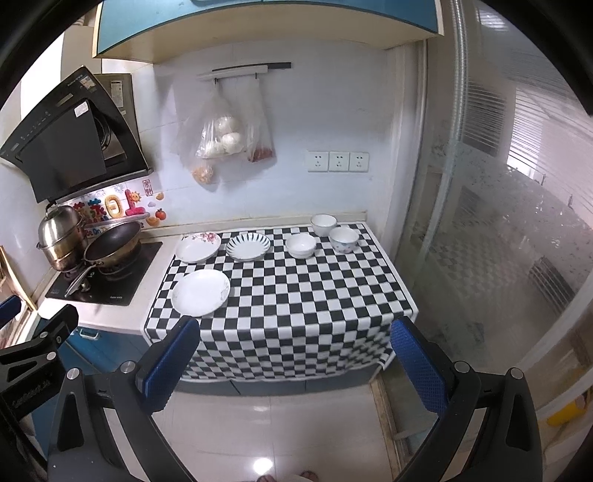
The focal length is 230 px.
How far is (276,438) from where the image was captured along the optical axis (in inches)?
34.51

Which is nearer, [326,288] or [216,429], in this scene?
[326,288]

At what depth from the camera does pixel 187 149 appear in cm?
73.1

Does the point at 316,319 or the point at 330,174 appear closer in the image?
the point at 316,319

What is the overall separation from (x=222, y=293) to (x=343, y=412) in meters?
0.914

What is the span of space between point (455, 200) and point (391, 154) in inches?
12.92

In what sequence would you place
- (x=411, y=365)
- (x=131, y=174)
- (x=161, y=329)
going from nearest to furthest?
(x=411, y=365) → (x=161, y=329) → (x=131, y=174)

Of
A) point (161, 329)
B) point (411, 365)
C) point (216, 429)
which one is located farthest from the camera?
point (216, 429)

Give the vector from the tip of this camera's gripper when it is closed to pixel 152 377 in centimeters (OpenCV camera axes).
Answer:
(-5.4, 0.9, -6.6)

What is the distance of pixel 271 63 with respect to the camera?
0.595 meters

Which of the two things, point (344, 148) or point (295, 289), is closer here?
point (295, 289)

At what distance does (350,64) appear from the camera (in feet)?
2.024

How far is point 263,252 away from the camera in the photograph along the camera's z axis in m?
0.847

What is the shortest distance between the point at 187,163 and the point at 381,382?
140.6 cm

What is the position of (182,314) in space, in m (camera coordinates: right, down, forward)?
(-0.347, 0.187, 0.616)

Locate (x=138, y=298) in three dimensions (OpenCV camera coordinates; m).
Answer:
(-0.565, 0.164, 0.663)

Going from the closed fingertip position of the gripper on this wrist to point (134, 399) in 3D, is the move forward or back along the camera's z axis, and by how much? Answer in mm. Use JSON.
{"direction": "back", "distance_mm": 80}

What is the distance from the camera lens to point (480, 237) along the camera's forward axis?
475 millimetres

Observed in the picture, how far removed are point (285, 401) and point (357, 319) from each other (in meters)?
0.778

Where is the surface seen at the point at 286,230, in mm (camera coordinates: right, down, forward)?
(-45, -96, 992)

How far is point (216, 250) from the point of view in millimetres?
860

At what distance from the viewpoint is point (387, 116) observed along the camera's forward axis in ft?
2.471

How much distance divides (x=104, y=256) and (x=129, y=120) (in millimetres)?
572

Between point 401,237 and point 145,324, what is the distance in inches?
40.70

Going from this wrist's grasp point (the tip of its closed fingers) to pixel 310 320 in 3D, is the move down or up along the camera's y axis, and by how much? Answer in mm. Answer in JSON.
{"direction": "down", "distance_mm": 153}

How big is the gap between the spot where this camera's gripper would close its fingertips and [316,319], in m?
0.519

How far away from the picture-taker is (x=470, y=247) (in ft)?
1.702
